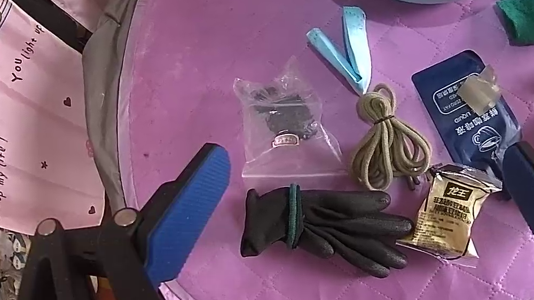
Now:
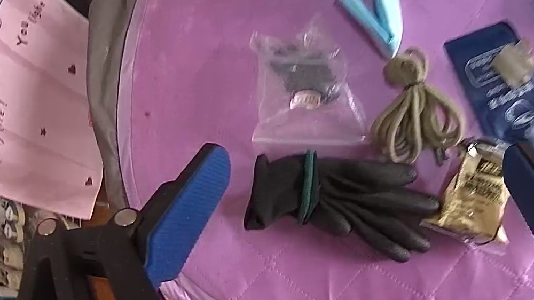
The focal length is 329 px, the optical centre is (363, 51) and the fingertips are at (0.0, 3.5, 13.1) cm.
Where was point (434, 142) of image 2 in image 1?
[404, 171]
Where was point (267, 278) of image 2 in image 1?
[266, 296]
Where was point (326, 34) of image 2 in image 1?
[302, 77]
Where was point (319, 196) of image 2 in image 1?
[304, 225]
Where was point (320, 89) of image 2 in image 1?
[298, 130]
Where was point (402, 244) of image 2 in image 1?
[381, 262]
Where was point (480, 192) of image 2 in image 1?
[449, 213]
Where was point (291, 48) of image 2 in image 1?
[271, 90]
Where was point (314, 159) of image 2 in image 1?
[297, 192]
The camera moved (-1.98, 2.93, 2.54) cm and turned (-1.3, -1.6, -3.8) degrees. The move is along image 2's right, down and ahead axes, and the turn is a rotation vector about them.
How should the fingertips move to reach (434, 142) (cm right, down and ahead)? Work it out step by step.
Same point in image 1: (404, 171)
Lens distortion: small
Corrected for the turn = (404, 171) rotated by (1.3, 1.6, 3.8) degrees = (405, 166)
Disparity in x = 405 - 434 = -29 px
Pixels from centre = 405 - 363 = 42 px
Depth = (focal length * move right - pixels from centre * move ahead) / disparity = (329 * (-1.98) - 42 * 2.54) / (-29) = (-651.42 - 106.68) / (-29) = -758.1 / (-29) = 26.1 cm
Right of the camera: about 5.9 cm
Down from the camera: about 7.5 cm
From the fingertips = (right, down, depth) - fingertips = (5.9, 7.5, 26.1) - (0.0, 3.5, 13.1) = (5.9, 4.0, 13.0) cm
Is that point where the fingertips would close? no
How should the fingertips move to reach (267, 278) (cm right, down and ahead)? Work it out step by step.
Same point in image 1: (266, 296)
Lens distortion: too large to triangulate
Depth: about 22.3 cm
Right of the camera: about -8.2 cm
Down from the camera: about 19.3 cm
From the fingertips = (right, down, depth) - fingertips = (-8.2, 19.3, 22.3) - (0.0, 3.5, 13.1) = (-8.2, 15.8, 9.2) cm
Is that point where the fingertips would close? no
